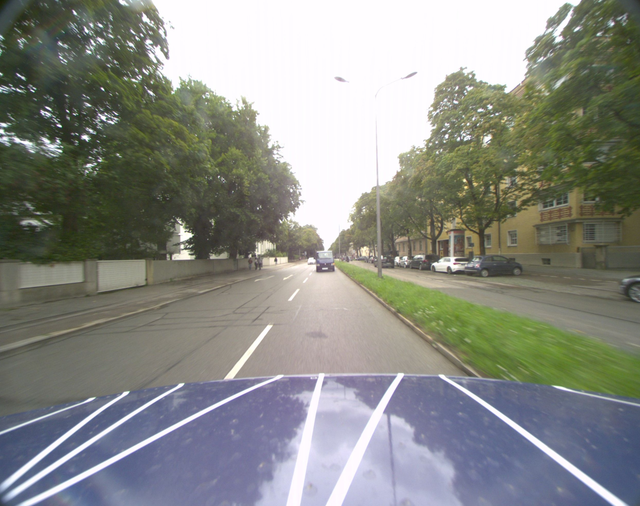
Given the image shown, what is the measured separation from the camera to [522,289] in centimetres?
1136

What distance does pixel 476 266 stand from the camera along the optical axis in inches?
626

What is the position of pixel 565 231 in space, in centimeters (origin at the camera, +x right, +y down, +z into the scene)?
(2047, -177, 1936)

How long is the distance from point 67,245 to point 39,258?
1200mm

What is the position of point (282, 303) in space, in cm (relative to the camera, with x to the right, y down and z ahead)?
(-137, 186, 860)

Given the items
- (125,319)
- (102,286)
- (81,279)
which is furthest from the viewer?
(102,286)

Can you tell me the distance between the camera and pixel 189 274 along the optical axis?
17.7 metres

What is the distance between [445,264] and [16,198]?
77.1 ft

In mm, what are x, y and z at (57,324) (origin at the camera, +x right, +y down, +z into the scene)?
(-7445, 2038, 6694)

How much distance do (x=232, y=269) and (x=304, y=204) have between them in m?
10.9

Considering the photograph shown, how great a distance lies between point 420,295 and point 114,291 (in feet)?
45.3

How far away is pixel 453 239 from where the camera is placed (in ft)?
74.1

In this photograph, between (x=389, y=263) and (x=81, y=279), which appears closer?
(x=81, y=279)

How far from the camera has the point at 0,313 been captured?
7384 millimetres

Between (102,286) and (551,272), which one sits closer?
(102,286)

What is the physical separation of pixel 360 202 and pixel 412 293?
33412 millimetres

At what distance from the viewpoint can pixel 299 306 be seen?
7971 millimetres

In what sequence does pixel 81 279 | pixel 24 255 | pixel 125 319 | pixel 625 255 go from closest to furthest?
1. pixel 125 319
2. pixel 24 255
3. pixel 81 279
4. pixel 625 255

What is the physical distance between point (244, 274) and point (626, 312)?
23450 mm

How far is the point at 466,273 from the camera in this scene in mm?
16878

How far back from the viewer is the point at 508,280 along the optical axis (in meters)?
14.6

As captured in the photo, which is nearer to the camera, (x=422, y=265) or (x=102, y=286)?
(x=102, y=286)

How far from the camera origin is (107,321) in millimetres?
7137
